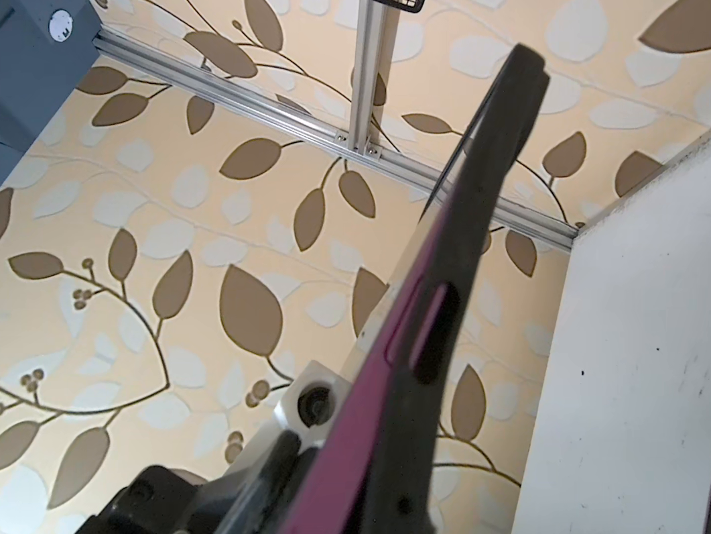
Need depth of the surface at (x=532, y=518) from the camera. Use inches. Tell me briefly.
About 22.8 in from the camera.
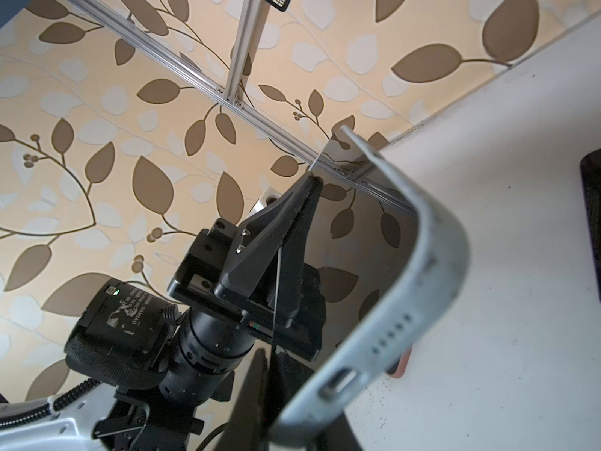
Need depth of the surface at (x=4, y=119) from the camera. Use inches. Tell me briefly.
About 21.8 in from the camera.
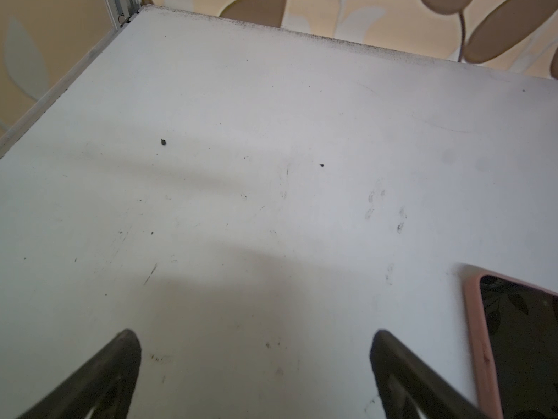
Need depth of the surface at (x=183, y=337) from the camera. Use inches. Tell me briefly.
About 5.1 in from the camera.
